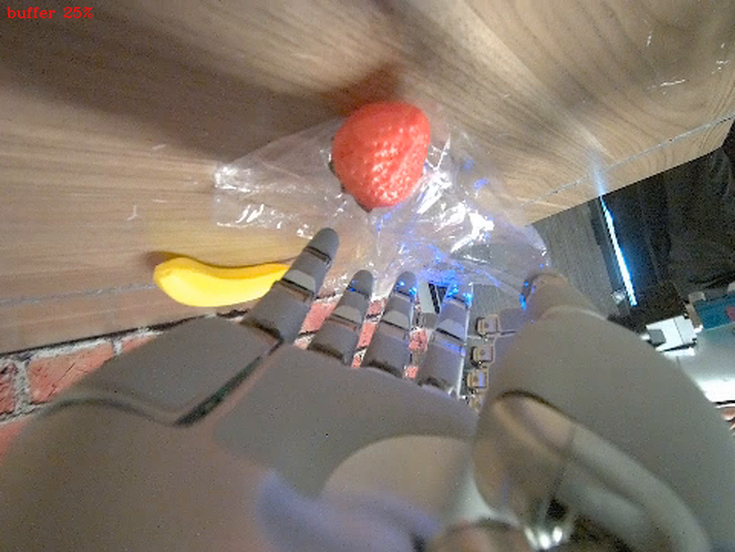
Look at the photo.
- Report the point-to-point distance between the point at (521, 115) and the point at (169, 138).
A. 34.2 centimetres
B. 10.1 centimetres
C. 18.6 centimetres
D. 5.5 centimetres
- C.
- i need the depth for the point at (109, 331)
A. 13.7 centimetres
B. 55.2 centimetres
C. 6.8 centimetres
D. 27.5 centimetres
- B.
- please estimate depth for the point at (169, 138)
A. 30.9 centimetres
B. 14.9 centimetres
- B.
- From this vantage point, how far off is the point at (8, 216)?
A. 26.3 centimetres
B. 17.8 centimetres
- B.
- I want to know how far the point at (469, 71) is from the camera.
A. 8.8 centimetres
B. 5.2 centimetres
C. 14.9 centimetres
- C.
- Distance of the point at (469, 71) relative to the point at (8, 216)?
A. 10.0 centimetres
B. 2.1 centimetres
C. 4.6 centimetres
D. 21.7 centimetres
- D.
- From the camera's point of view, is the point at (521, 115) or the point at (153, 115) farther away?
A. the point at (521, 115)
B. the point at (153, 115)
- A.
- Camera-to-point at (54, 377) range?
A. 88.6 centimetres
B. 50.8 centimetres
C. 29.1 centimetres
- B.
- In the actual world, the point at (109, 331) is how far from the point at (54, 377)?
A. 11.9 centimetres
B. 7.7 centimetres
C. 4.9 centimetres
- B.
